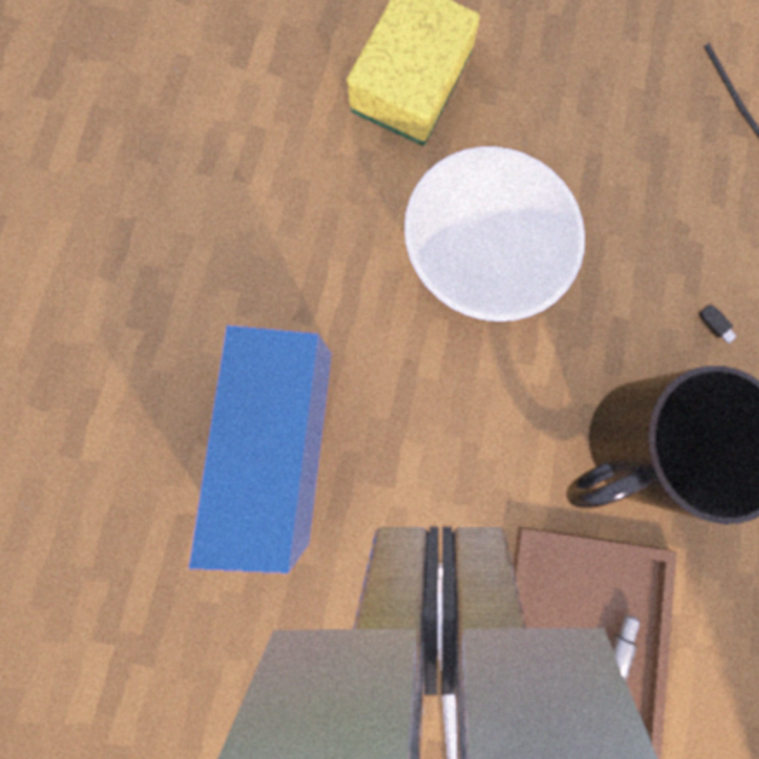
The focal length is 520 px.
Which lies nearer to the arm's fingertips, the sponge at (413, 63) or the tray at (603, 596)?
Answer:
the tray
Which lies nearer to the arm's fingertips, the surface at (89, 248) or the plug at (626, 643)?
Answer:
the plug at (626, 643)
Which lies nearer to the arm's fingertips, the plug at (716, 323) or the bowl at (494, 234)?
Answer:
the bowl
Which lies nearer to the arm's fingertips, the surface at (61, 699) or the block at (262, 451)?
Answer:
the block at (262, 451)
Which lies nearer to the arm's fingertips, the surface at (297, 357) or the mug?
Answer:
the surface at (297, 357)
